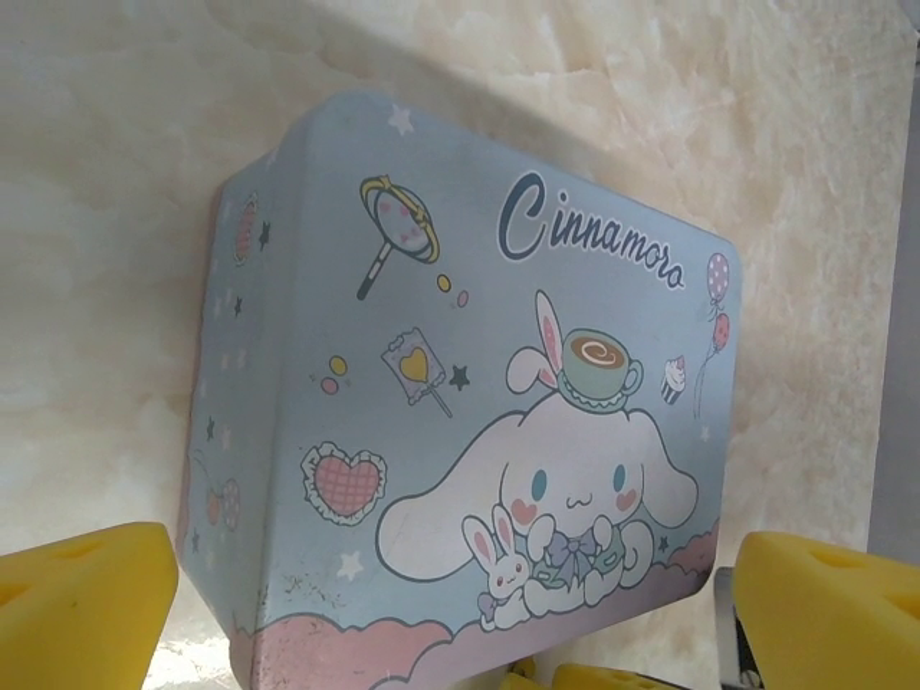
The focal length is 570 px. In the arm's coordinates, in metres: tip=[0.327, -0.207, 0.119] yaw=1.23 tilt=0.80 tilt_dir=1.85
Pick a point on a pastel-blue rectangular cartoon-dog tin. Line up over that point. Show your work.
Pastel-blue rectangular cartoon-dog tin: pixel (431, 345)
Spot straight below the gripper: (362, 512)
Gap right in the image ≈ 0.016 m
Gap up in the image ≈ 0.034 m
Image right, in the arm's axes = (cos(yaw), sin(yaw)) = (cos(1.23), sin(1.23)) = (0.334, 0.942)
Image up, in the arm's axes = (-sin(yaw), cos(yaw)) = (-0.942, 0.334)
Move = gap right * image right + gap up * image up = 0.016 * (0.334, 0.942) + 0.034 * (-0.942, 0.334) = (-0.027, 0.026) m
Goal = tip + move = (0.327, -0.207) + (-0.027, 0.026) = (0.300, -0.181) m
Distance to move = sqrt((-0.027)^2 + 0.026^2) = 0.037 m
Lined up before the move (within 0.02 m)? 0.037 >= 0.02, so no
